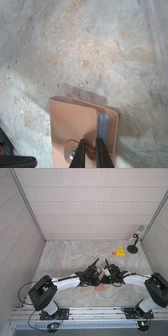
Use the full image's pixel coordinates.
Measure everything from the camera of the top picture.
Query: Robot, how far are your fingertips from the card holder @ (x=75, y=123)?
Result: 2.5 centimetres
